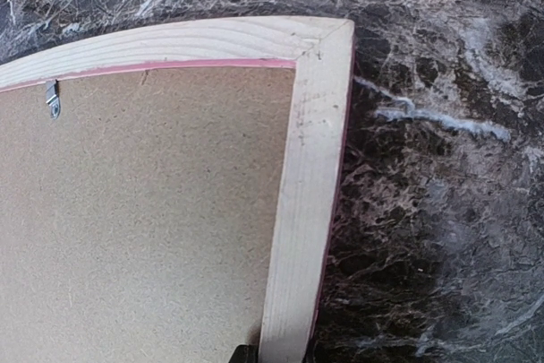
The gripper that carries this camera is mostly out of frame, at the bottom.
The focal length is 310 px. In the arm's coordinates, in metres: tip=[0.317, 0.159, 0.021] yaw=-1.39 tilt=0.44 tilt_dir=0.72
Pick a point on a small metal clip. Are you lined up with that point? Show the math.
Small metal clip: pixel (52, 98)
Where the gripper would land: (279, 357)
Error right in the image ≈ -0.111 m
Error up in the image ≈ 0.101 m
Image right, in the arm's axes = (cos(yaw), sin(yaw)) = (cos(-1.39), sin(-1.39)) = (0.180, -0.984)
Image up, in the arm's axes = (-sin(yaw), cos(yaw)) = (0.984, 0.180)
Move = error right × image right + error up × image up = -0.111 × (0.180, -0.984) + 0.101 × (0.984, 0.180) = (0.079, 0.127) m
Goal = tip + move = (0.317, 0.159) + (0.079, 0.127) = (0.396, 0.286) m
Length of the move = √(0.079² + 0.127²) = 0.150 m
Lined up (within 0.02 m)? 0.150 ≥ 0.02, so no
